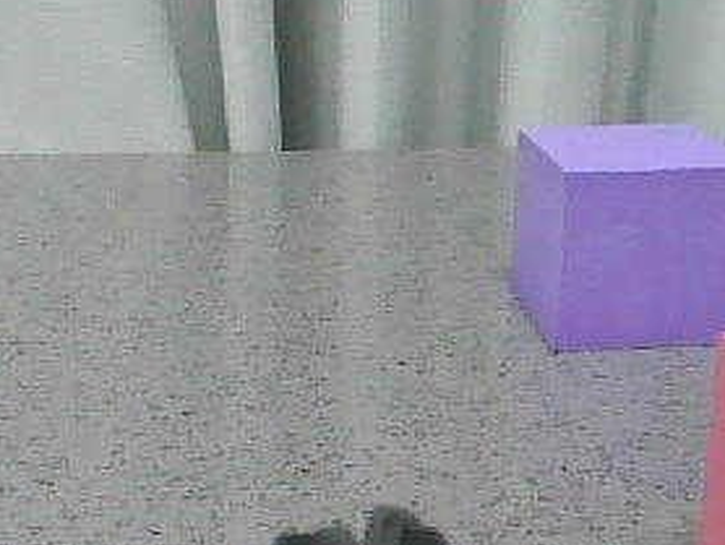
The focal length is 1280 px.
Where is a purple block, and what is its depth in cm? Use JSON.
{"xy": [632, 212], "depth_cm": 39.4}
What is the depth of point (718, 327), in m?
0.41
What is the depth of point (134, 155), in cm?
64.3
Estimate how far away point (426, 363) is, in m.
0.40
